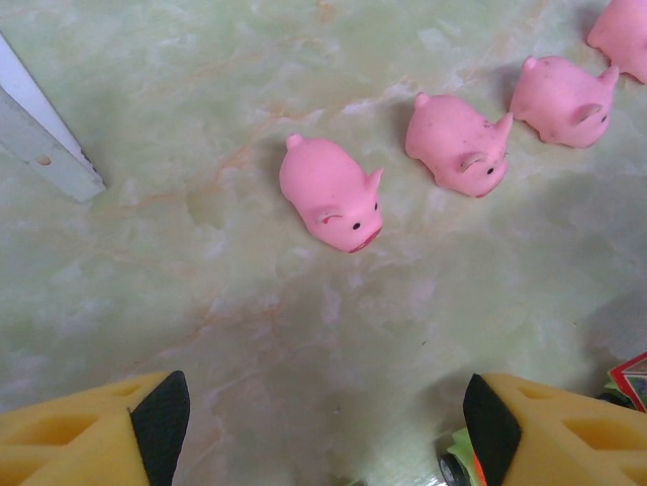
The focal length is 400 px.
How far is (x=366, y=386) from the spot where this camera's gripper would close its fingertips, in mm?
64

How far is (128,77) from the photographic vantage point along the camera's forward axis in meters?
0.177

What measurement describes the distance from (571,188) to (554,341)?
73mm

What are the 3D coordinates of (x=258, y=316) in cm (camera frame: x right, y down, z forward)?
(-2.5, 2.9, 15.5)

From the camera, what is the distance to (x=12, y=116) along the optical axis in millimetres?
107

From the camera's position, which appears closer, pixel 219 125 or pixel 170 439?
pixel 170 439

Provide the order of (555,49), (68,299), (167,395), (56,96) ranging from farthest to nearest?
1. (555,49)
2. (56,96)
3. (68,299)
4. (167,395)

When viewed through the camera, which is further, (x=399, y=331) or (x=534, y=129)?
(x=534, y=129)

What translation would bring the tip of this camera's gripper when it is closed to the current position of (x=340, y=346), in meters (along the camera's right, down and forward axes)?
(0.005, 0.011, 0.060)

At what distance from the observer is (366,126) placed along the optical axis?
183mm

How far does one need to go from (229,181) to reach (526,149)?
140 mm

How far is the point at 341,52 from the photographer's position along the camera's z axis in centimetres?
19.3

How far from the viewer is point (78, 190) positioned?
148 mm

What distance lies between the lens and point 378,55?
19.5 centimetres

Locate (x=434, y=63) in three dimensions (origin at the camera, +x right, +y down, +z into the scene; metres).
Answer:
(0.055, -0.089, 0.197)

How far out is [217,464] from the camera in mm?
140

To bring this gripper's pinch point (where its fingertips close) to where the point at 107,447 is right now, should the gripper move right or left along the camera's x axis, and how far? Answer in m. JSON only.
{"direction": "left", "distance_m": 0.035}

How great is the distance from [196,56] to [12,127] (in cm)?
9.6

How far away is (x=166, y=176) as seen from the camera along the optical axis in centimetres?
16.6

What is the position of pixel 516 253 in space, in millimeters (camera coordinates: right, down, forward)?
(85, 5, 174)

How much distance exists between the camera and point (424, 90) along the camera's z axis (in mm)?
192

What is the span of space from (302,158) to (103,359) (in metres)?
0.104

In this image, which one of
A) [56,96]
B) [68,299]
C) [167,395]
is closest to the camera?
[167,395]

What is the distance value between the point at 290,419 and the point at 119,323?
7.4 cm

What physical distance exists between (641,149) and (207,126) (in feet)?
0.692

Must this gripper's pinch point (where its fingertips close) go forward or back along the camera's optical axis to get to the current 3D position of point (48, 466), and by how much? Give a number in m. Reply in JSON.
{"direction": "back", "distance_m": 0.042}
